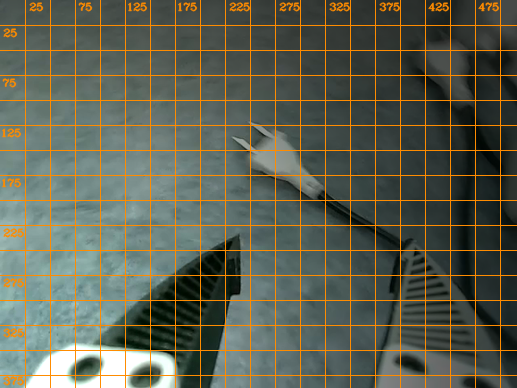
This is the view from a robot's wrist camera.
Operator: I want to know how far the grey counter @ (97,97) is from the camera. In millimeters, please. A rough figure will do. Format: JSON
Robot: {"estimate_mm": 231}
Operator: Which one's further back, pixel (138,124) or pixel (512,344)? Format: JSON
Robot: {"estimate": "pixel (138,124)"}
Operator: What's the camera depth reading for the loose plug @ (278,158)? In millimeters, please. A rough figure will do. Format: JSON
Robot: {"estimate_mm": 192}
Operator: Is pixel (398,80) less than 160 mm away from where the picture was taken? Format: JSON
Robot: {"estimate": false}
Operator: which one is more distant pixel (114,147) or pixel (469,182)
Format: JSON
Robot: {"estimate": "pixel (114,147)"}
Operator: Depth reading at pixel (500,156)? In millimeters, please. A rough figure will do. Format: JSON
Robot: {"estimate_mm": 192}
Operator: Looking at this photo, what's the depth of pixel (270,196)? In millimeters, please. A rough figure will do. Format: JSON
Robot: {"estimate_mm": 196}
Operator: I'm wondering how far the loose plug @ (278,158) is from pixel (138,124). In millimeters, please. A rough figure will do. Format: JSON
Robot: {"estimate_mm": 91}
